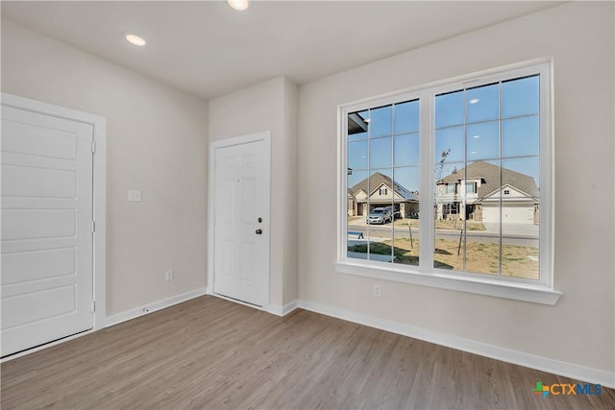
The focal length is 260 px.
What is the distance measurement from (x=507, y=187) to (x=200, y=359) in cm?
294

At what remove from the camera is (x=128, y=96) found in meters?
2.88

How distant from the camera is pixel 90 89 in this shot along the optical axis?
2.59 meters

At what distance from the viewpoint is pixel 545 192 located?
80.7 inches

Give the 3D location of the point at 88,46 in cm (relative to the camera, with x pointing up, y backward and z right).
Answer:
(149, -247, -206)

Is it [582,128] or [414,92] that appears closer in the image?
[582,128]

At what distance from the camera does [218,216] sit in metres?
3.62

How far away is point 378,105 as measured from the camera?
283 centimetres

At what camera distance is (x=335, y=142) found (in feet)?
9.83

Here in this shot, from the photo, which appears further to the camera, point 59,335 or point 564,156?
point 59,335

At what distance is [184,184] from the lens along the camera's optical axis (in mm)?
3439

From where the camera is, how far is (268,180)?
123 inches

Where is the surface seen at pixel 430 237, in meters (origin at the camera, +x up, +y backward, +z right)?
(-0.31, -2.52, 1.18)

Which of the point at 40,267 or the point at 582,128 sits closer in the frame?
the point at 582,128

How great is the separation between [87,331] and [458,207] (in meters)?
3.72

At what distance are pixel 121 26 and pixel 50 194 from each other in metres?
1.59

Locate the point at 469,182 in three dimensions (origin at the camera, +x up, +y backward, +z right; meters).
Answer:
(0.20, -2.38, 1.47)

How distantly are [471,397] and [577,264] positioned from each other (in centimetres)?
123

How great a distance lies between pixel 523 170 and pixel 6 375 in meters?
4.25

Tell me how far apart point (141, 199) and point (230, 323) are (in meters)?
1.71

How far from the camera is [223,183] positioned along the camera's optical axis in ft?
11.7
